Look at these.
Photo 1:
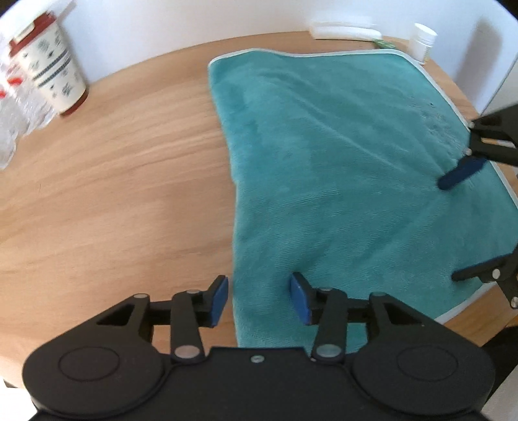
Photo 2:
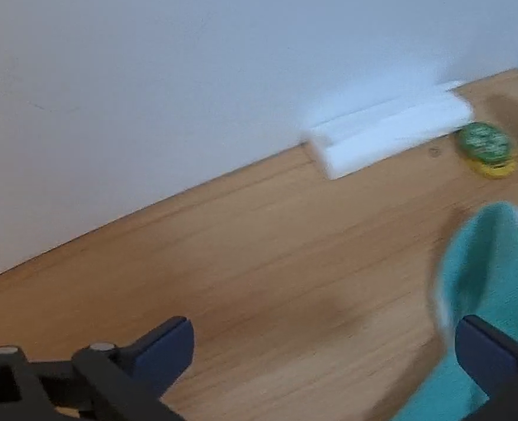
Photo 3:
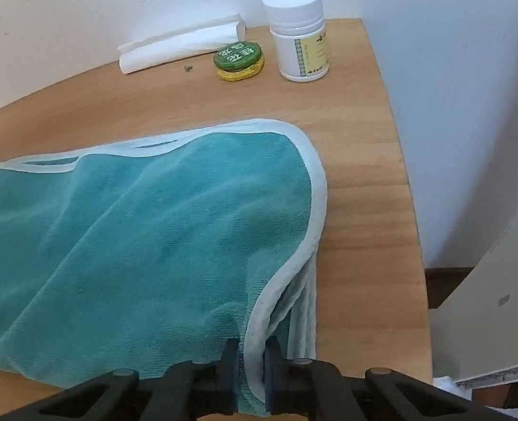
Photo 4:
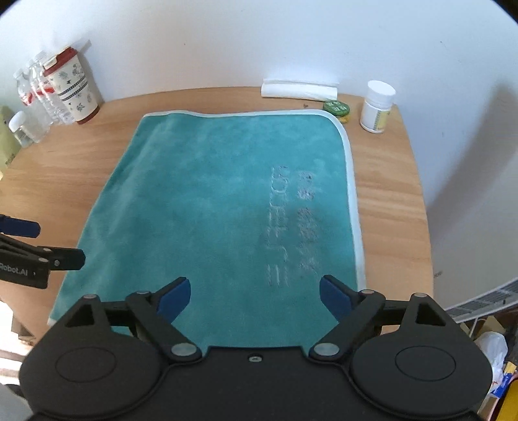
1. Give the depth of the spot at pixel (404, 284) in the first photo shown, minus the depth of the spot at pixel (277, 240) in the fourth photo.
-2.8 in.
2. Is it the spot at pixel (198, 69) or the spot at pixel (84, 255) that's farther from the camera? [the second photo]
The spot at pixel (84, 255).
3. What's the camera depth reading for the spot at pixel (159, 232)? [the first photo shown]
Roughly 8.1 in.
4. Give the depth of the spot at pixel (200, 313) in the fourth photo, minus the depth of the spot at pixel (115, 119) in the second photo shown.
-1.5 in.
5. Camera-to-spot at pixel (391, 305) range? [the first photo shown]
Roughly 3.2 in.
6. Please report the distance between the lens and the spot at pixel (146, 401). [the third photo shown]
Roughly 2.9 in.
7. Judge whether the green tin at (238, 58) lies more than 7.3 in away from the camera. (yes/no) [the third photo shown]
Yes.
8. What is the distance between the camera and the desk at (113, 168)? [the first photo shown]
Roughly 9.4 in.
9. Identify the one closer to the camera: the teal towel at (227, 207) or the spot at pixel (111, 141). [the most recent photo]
The teal towel at (227, 207).
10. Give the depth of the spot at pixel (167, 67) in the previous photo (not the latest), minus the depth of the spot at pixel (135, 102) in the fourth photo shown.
-3.4 in.
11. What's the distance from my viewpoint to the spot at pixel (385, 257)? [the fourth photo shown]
Roughly 8.7 in.
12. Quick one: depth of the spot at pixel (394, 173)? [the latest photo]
Roughly 10.6 in.
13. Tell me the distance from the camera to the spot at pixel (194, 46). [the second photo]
Roughly 8.9 in.
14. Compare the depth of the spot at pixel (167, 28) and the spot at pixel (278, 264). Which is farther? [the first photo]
The spot at pixel (167, 28).
